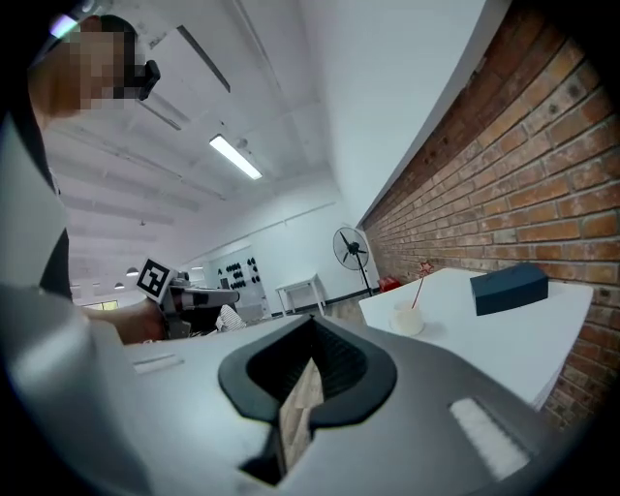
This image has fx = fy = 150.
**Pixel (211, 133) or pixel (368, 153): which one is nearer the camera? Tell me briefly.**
Pixel (368, 153), by the look of it.

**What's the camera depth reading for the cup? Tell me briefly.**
Depth: 0.36 m.

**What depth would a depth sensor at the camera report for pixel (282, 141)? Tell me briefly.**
Roughly 2.30 m.

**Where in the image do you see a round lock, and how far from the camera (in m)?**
There isn't a round lock in this view.

